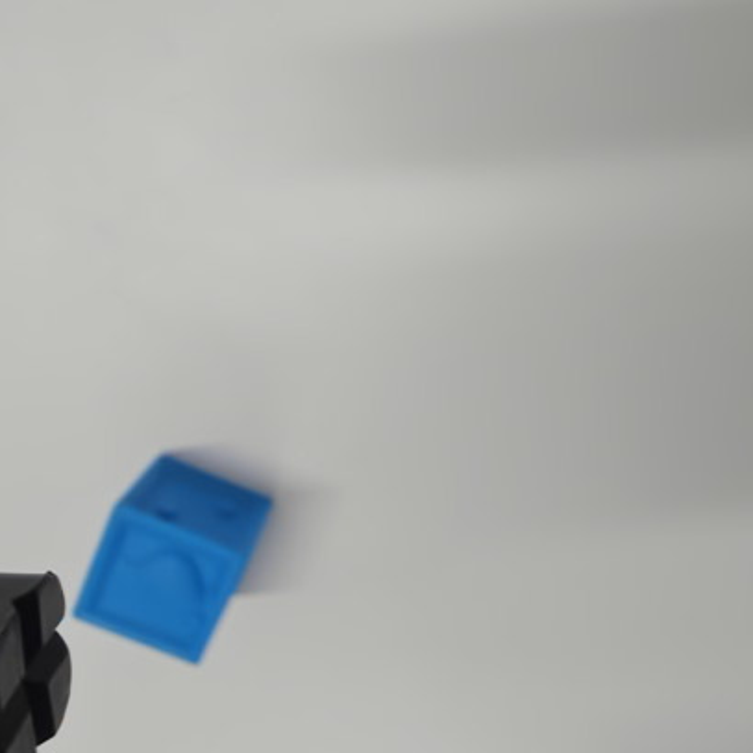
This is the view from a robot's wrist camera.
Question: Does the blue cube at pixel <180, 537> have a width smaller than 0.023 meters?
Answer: no

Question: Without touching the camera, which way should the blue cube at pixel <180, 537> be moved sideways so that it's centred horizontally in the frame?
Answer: right

